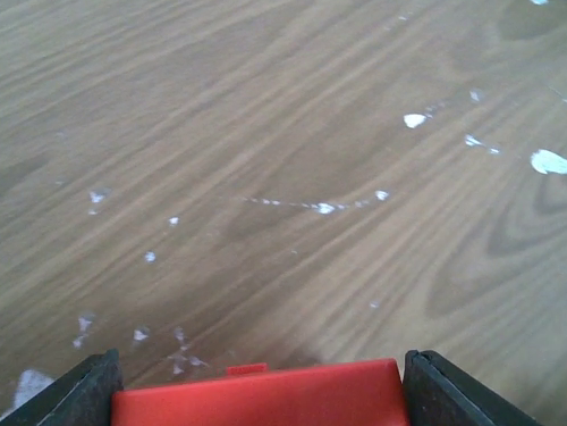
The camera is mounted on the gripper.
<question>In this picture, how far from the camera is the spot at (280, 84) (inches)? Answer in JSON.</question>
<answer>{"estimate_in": 7}</answer>
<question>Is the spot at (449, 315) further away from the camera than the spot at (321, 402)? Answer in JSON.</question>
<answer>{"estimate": true}</answer>
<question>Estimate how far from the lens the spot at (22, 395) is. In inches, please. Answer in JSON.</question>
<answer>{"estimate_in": 5}</answer>
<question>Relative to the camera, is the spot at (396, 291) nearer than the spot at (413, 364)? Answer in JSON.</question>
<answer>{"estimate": false}</answer>
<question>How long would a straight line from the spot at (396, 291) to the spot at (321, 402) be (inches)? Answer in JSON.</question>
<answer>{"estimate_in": 3}</answer>
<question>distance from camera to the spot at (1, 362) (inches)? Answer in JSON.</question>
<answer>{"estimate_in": 5}</answer>
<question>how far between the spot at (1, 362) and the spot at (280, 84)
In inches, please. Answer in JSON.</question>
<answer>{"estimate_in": 6}</answer>
